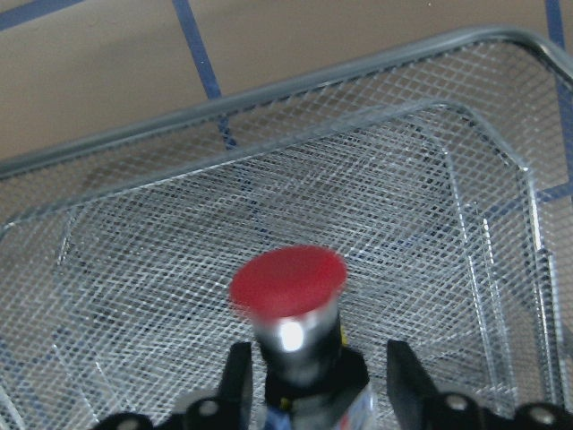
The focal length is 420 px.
In camera coordinates, the surface at (506, 33) has a depth of 13 centimeters.
Judging by eye, the surface at (202, 30) is 28 centimeters from the camera.
Relative to the camera, the surface at (171, 18) sits at a depth of 27 centimeters.
Looking through the camera, the surface at (277, 21) is about 27 centimeters away.
In the real scene, the surface at (150, 66) and the surface at (506, 33) are separated by 22 centimeters, point to point.
Judging by eye, the surface at (269, 186) is 29 centimeters from the camera.
Looking through the camera, the surface at (122, 116) is about 29 centimeters away.
The surface at (269, 186) and the surface at (122, 116) are 11 centimeters apart.
